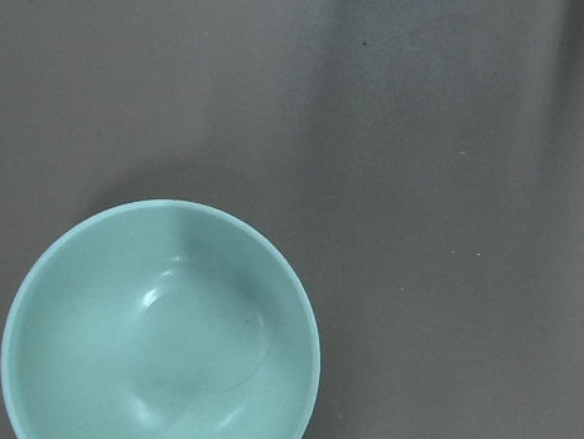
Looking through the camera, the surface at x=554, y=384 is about 29 cm away.
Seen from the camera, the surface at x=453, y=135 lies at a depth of 30 cm.
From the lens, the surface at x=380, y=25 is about 31 cm away.
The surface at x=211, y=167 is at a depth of 31 cm.
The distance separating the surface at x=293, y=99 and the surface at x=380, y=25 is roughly 6 cm.
